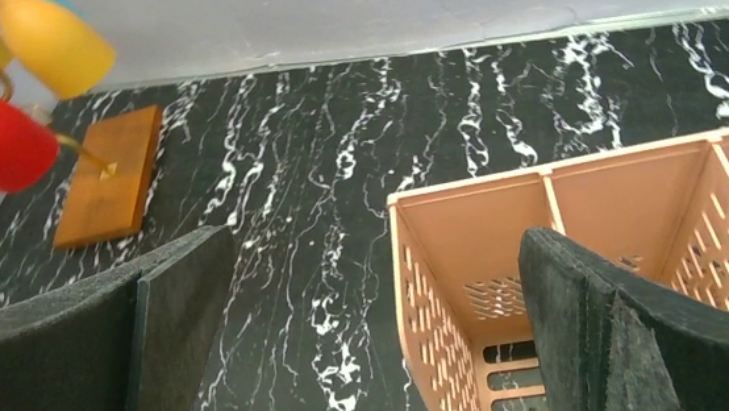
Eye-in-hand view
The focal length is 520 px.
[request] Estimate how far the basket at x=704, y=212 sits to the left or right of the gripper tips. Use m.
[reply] 0.170 metres right
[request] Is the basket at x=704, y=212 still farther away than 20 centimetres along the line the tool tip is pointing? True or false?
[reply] false
